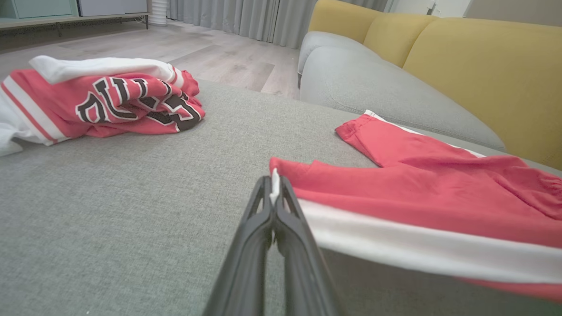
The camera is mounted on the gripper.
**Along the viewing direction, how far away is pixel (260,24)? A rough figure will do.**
I'd say 3356 millimetres.

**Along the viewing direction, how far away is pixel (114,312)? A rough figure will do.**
I'd say 119 millimetres.

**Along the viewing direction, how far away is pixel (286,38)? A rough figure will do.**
I'd say 3433 millimetres.

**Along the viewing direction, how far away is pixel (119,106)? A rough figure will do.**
I'd say 204 millimetres.

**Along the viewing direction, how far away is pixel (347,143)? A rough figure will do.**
I'd say 307 millimetres.

